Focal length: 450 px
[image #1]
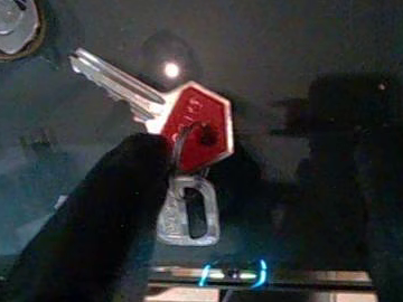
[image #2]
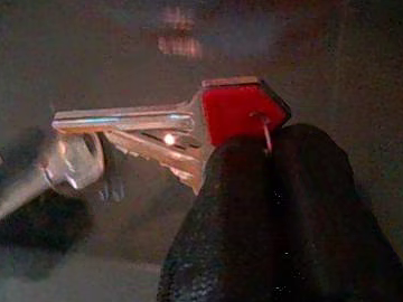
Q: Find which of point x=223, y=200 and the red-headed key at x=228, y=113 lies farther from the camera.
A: The red-headed key at x=228, y=113.
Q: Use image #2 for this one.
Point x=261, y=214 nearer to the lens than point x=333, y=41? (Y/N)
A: Y.
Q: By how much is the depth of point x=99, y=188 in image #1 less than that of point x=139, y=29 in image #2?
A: 88mm.
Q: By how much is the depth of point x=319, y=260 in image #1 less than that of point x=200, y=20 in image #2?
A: 34mm.
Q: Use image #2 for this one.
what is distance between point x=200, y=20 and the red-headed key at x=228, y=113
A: 76mm.
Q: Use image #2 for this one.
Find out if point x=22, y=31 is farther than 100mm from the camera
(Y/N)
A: Y.
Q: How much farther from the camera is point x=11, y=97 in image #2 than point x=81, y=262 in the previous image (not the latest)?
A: 108mm.
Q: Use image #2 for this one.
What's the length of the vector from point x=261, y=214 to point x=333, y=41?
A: 98mm.
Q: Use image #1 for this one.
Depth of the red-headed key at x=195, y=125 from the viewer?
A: 120mm.
